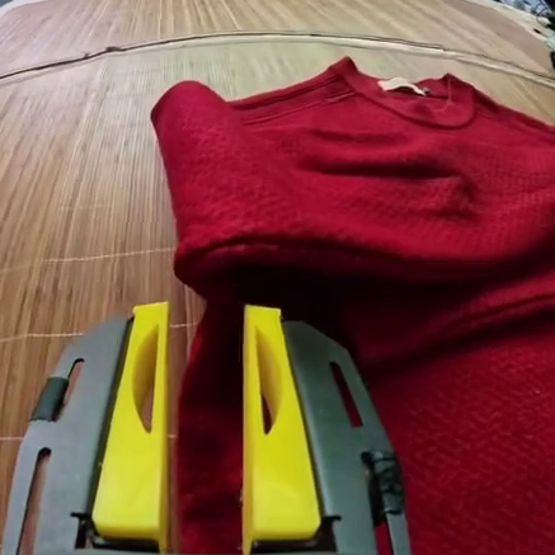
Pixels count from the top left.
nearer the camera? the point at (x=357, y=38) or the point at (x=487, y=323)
Comparing how far the point at (x=357, y=38) and the point at (x=487, y=323) are from the camera, the nearer is the point at (x=487, y=323).

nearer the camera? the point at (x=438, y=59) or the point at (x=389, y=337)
Comparing how far the point at (x=438, y=59) and the point at (x=389, y=337) are from the camera, the nearer is the point at (x=389, y=337).

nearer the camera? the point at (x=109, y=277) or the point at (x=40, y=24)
Comparing how far the point at (x=109, y=277) and the point at (x=40, y=24) are from the camera, the nearer is the point at (x=109, y=277).

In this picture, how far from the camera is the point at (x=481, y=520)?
The point at (x=481, y=520) appears at a camera distance of 154 mm.

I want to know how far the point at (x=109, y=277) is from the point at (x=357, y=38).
The point at (x=109, y=277) and the point at (x=357, y=38) are 550 mm apart.

